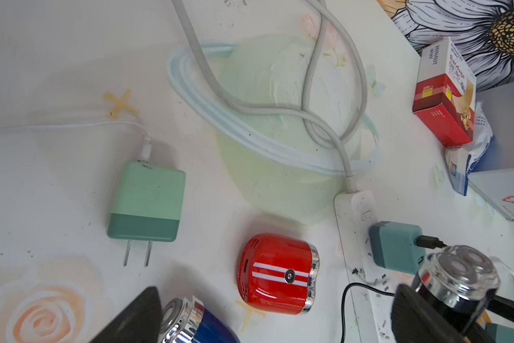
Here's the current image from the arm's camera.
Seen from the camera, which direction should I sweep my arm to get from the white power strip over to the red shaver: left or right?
Left

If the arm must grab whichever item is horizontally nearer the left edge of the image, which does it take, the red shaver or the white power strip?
The red shaver

